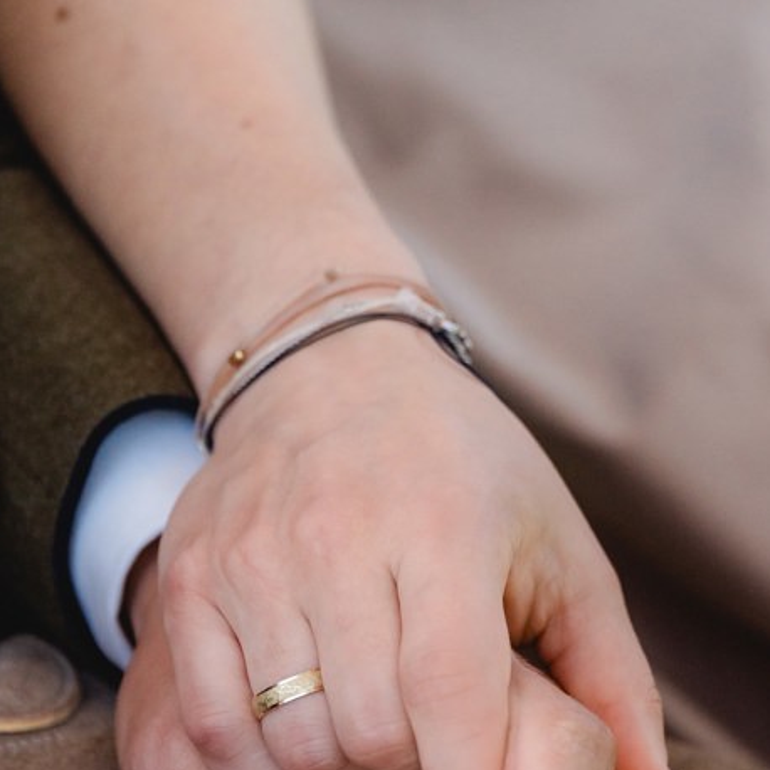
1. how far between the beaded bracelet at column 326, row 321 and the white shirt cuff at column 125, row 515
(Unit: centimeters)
7.1 centimetres
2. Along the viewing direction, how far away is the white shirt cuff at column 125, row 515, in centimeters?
76.2 centimetres
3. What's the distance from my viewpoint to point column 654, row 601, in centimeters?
86.0 centimetres
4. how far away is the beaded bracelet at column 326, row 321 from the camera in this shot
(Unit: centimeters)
73.7 centimetres
